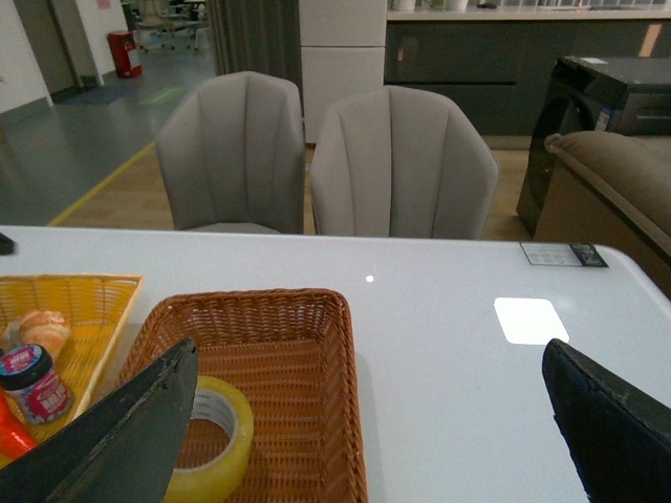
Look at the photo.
Question: How far into the scene is the spot at (528, 271), counting from the camera, in centimeters? Just the number.
Answer: 73.4

Question: How far into the scene is the tape near (211, 440), counting from the camera, in centimeters? Just the number.
Answer: 43.0

Question: How far into the scene is the basket near (274, 314), counting from the camera, in centimeters? Just the number.
Answer: 54.5

Question: How far into the scene is the spot at (152, 333), counting from the camera, in centimeters? Just the number.
Answer: 49.5

Question: How far into the scene is the spot at (275, 183), counting from the camera, in centimeters? Just the number.
Answer: 122.6

